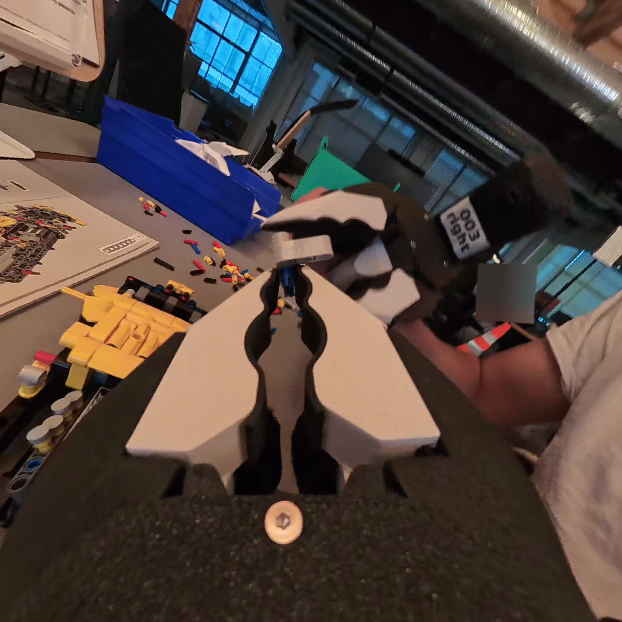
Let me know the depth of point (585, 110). 10.3 feet from the camera.
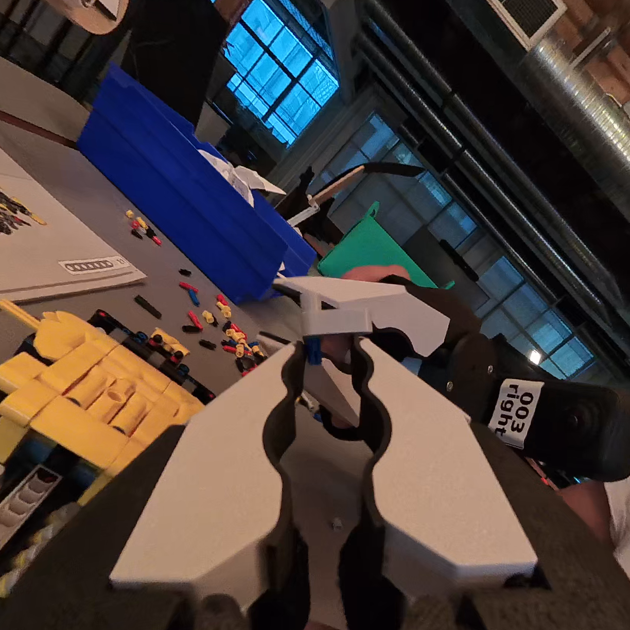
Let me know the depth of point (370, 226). 4.9 feet from the camera.
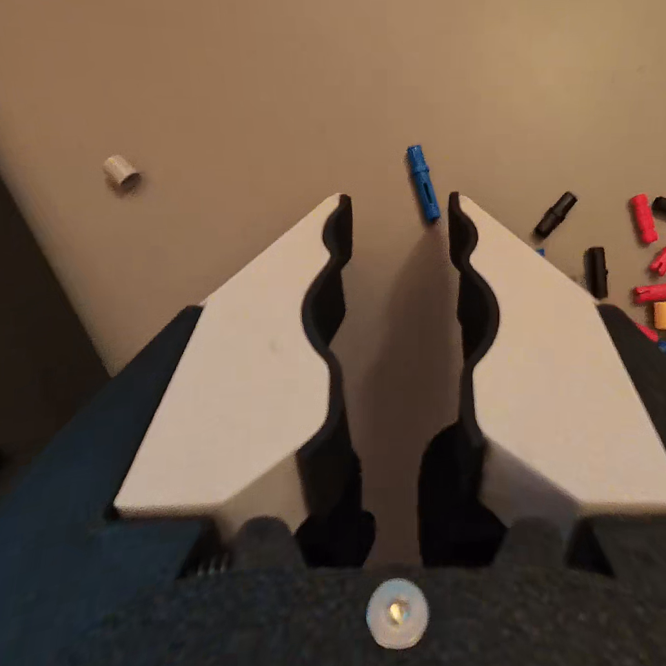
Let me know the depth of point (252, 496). 0.2 feet from the camera.
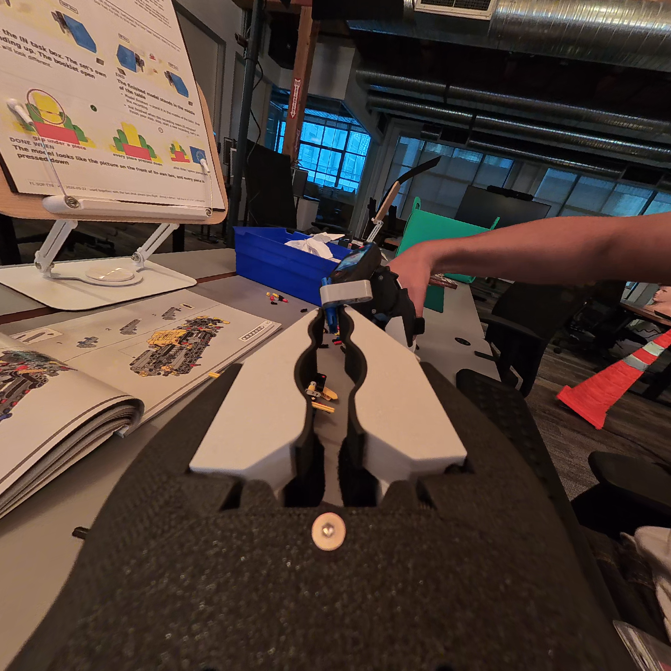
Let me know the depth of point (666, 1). 7.0 feet from the camera.
